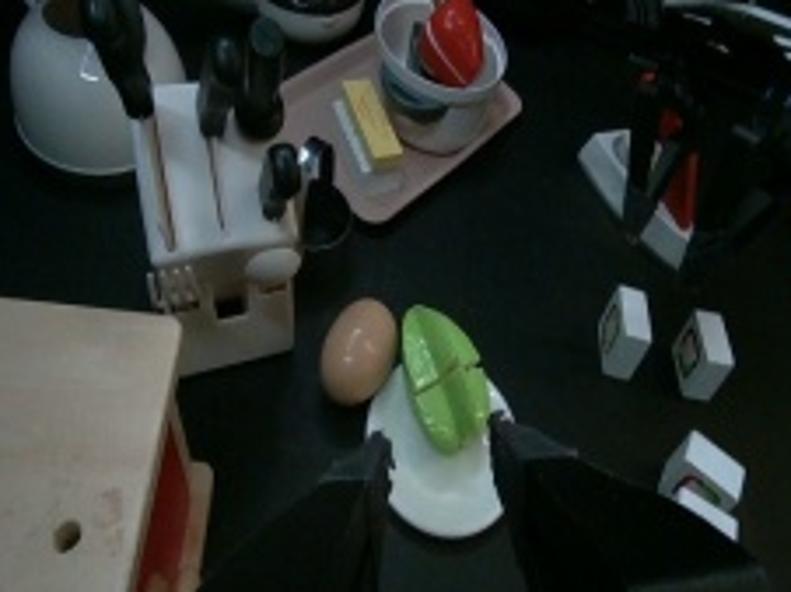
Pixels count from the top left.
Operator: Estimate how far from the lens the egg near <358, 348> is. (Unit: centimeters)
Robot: approx. 33.3 centimeters
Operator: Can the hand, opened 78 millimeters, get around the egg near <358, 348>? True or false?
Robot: true
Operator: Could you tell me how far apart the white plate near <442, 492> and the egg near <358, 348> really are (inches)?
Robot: approx. 3.3 inches
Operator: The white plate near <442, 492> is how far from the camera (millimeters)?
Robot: approx. 333 millimeters
